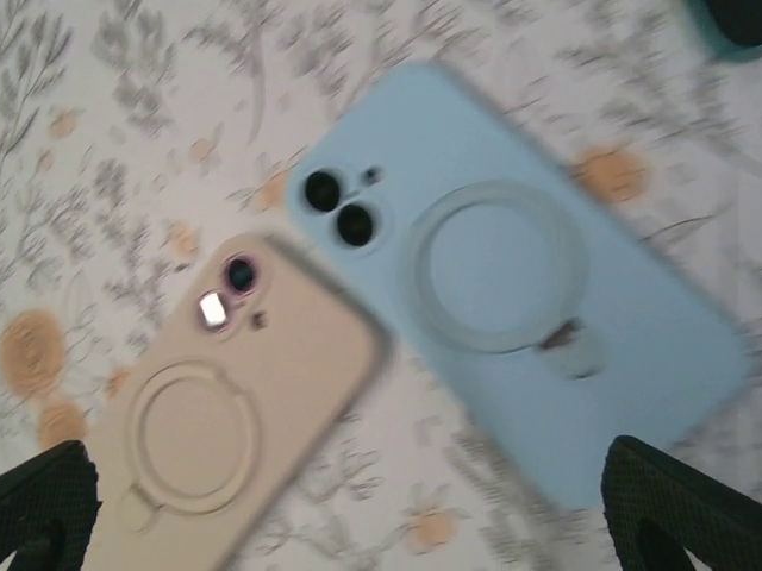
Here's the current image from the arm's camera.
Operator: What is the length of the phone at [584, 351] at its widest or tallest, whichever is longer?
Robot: About 150 mm
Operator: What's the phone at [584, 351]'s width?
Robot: About 74 mm
